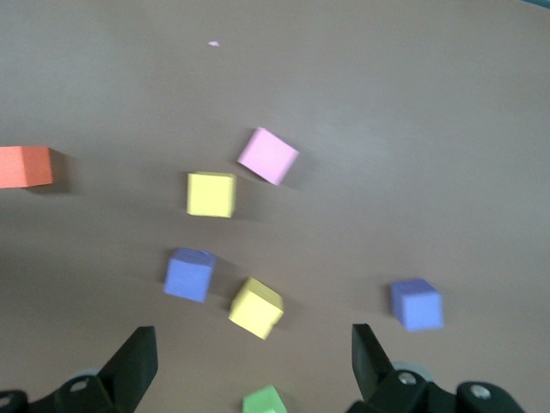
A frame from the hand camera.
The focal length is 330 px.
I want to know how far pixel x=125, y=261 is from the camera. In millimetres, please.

566 mm

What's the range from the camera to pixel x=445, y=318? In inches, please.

23.2 in

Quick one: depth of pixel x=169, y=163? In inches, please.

21.2 in

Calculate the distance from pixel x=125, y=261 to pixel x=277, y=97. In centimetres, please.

37.2 cm

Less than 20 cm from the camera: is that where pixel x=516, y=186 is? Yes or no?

no

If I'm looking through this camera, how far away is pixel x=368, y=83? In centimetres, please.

52.1 cm

